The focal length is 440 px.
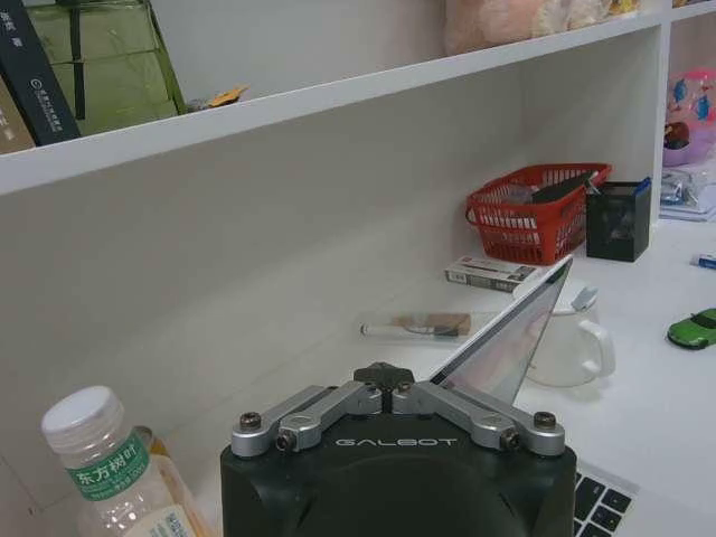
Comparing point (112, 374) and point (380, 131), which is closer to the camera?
point (112, 374)

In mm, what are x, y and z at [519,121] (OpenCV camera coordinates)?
(325, -314, 891)

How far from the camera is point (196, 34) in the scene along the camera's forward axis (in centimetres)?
48.3

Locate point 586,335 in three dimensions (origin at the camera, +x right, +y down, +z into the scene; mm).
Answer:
(229, 60, 441)

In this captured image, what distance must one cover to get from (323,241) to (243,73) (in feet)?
0.794

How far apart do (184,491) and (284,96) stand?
0.925 feet

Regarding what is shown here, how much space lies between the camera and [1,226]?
0.409 metres

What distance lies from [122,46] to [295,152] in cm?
26.8

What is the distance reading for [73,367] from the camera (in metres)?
0.468

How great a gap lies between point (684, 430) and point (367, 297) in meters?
0.440

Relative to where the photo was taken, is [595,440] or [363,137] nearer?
[595,440]

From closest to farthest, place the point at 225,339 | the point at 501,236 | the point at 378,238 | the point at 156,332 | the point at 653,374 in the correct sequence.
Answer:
the point at 653,374 → the point at 156,332 → the point at 225,339 → the point at 378,238 → the point at 501,236

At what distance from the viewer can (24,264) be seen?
425 millimetres

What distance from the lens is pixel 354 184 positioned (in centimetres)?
65.6

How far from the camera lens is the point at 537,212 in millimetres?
687

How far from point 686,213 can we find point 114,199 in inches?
35.84

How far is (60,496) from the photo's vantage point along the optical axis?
1.586 feet

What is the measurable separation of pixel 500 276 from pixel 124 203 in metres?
0.531

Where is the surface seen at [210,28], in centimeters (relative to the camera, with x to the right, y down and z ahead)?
(-16.7, -27.8, 49.0)

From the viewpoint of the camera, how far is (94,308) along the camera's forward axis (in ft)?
1.545

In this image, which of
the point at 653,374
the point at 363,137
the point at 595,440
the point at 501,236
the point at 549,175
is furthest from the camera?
the point at 549,175

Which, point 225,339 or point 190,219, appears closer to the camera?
point 190,219

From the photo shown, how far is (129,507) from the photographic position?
0.270 meters
